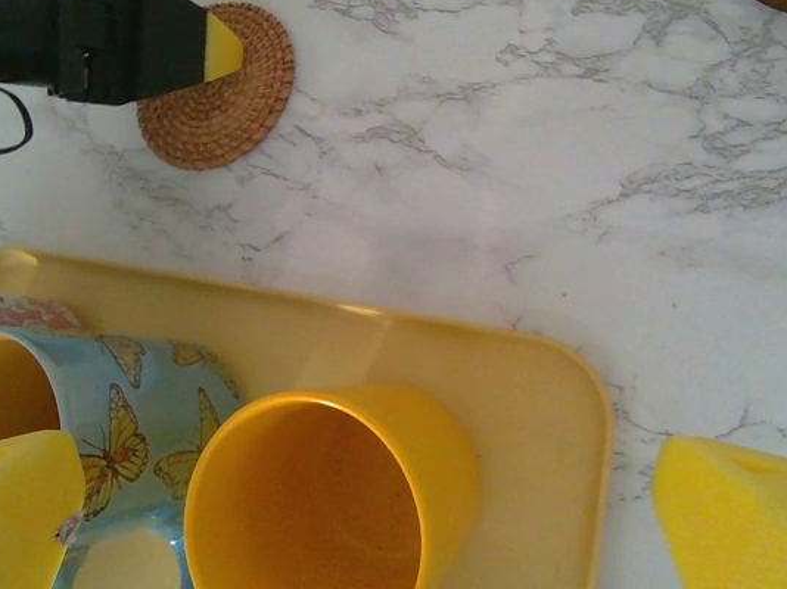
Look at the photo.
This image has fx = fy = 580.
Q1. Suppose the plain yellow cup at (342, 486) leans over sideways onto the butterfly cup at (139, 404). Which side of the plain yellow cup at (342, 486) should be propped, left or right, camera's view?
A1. left

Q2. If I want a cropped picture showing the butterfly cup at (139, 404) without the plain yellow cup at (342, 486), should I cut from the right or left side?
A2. right

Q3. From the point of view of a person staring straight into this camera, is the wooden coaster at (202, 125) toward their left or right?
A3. right

